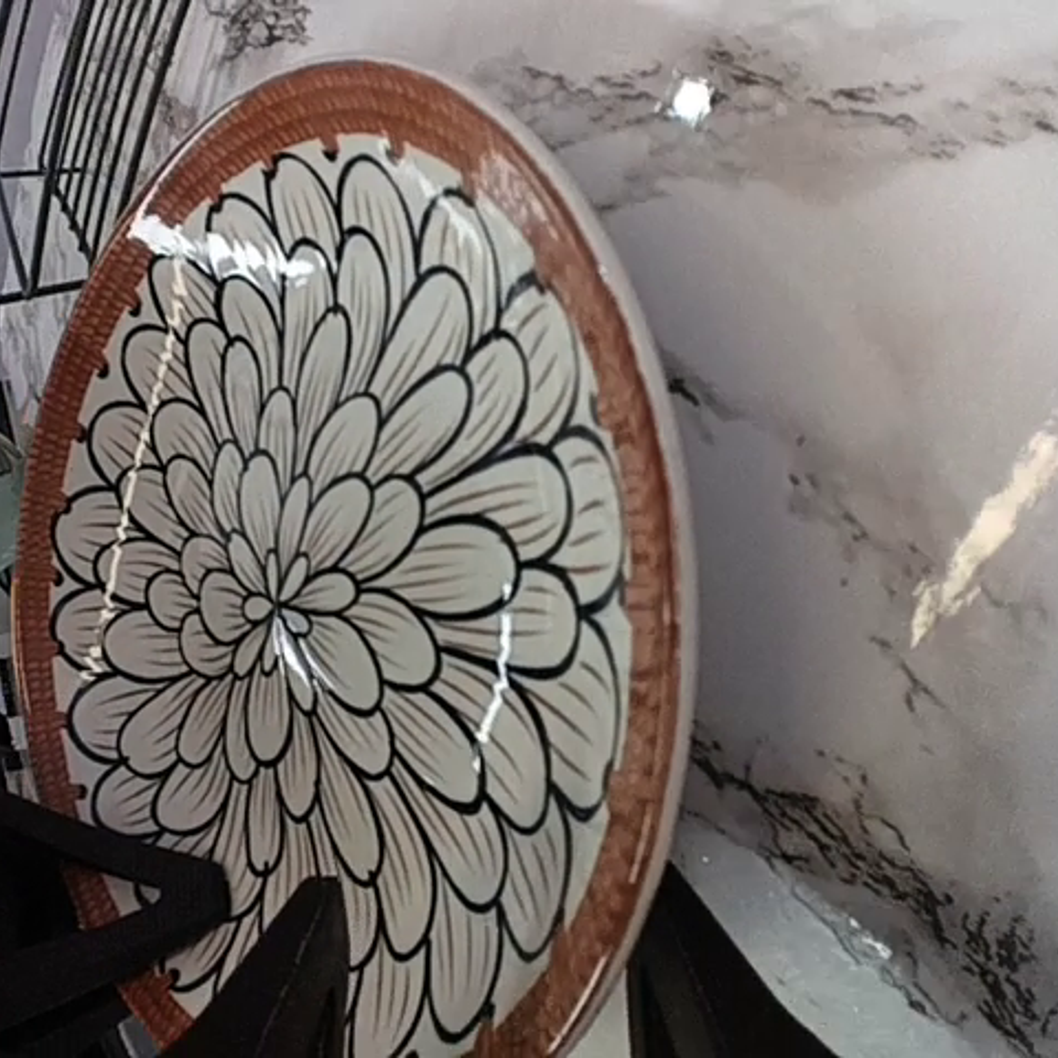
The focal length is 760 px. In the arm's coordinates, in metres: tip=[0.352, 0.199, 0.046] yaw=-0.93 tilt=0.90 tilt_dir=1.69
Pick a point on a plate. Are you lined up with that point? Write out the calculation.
Plate: at (358, 611)
Going straight down, the gripper lands at: (541, 876)
Error right in the image ≈ -0.052 m
Error up in the image ≈ 0.032 m
Image right, in the arm's axes = (cos(yaw), sin(yaw)) = (cos(-0.93), sin(-0.93)) = (0.598, -0.802)
Image up, in the arm's axes = (-sin(yaw), cos(yaw)) = (0.802, 0.598)
Move = error right · image right + error up · image up = -0.052 · (0.598, -0.802) + 0.032 · (0.802, 0.598) = (-0.005, 0.061) m
Goal = tip + move = (0.352, 0.199) + (-0.005, 0.061) = (0.347, 0.260) m
Distance to move = √((-0.005)² + 0.061²) = 0.061 m
Lined up (within 0.02 m)? 0.061 ≥ 0.02, so no
